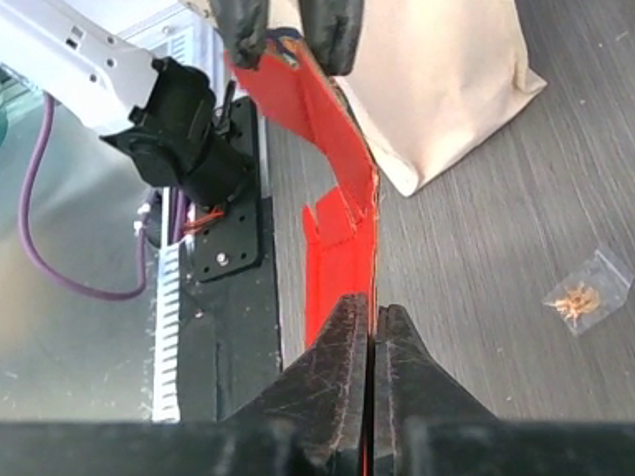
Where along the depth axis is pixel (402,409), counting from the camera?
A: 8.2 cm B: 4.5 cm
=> A
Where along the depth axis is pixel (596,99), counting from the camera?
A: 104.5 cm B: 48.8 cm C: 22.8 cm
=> B
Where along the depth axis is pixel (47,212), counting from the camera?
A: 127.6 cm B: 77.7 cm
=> B
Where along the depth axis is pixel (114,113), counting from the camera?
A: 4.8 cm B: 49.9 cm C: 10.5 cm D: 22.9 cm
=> B
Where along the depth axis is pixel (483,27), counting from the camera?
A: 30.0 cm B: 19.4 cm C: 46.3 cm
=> C
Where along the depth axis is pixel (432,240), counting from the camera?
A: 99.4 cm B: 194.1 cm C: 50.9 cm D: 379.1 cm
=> C
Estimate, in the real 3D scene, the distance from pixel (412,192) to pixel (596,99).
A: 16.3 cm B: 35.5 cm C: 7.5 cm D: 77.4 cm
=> A
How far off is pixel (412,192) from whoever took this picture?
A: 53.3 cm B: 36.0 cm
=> A
